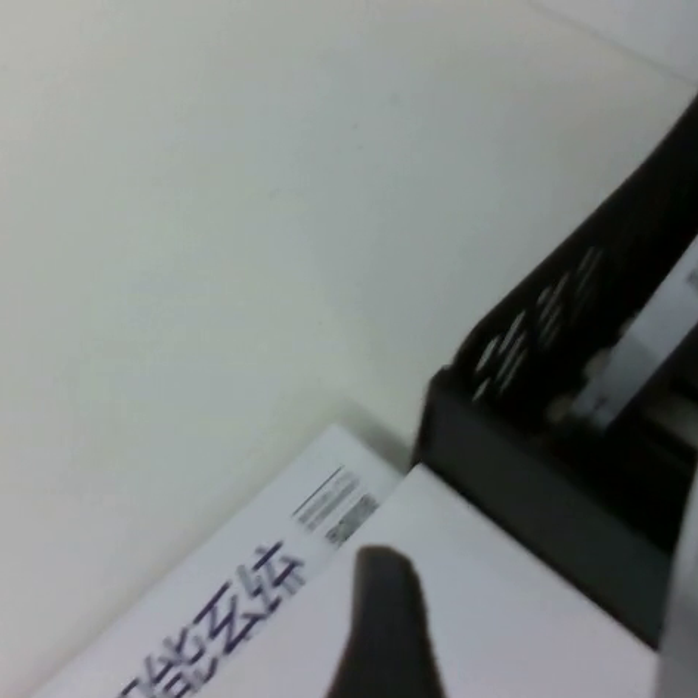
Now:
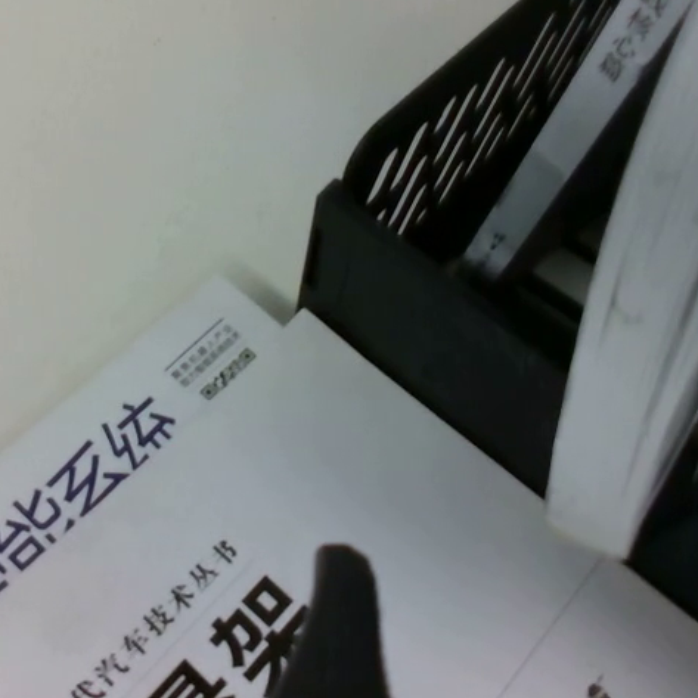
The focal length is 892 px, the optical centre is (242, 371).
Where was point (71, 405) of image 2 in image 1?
[211, 547]
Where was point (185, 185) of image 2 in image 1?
[306, 329]
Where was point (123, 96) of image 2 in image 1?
[249, 246]
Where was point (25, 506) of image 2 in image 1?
[174, 643]
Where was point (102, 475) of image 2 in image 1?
[240, 615]
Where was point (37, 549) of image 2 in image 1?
[186, 684]
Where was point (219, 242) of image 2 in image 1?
[337, 383]
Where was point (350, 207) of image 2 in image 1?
[460, 393]
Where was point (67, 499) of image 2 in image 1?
[210, 637]
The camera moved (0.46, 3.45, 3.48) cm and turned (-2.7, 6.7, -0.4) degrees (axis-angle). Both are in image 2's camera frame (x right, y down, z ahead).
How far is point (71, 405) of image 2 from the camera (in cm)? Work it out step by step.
Same point in image 1: (211, 547)
Lens distortion: small
Corrected for the turn = (211, 547) rotated by (2.7, -6.7, 0.4) degrees = (105, 505)
Shift in y = 505 - 405 = 100 px
Pixels from centre = 505 - 371 = 134 px
Depth = (focal length * move down - pixels from centre * move ahead) / shift = (892 * 3.45 - 134 * 3.48) / 100 = (3077.4 - 466.32) / 100 = 2611.08 / 100 = 26.1 cm
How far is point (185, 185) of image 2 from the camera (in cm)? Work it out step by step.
Same point in image 1: (306, 329)
Lens distortion: small
Corrected for the turn = (306, 329) rotated by (2.7, -6.7, 0.4) degrees = (202, 287)
Shift in y = 287 - 185 = 102 px
Pixels from centre = 287 - 371 = -84 px
Depth = (focal length * move down - pixels from centre * move ahead) / shift = (892 * 3.45 - (-84) * 3.48) / 102 = (3077.4 - (-292.32)) / 102 = 3369.72 / 102 = 33.0 cm
